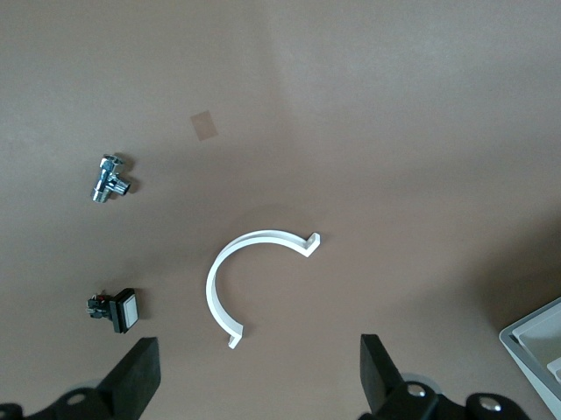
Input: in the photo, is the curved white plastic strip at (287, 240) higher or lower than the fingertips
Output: higher
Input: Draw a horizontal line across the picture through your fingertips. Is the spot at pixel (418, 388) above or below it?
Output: below
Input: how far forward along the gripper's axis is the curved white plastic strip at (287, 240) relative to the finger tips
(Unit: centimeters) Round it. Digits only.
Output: 26
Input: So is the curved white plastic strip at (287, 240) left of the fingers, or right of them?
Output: right
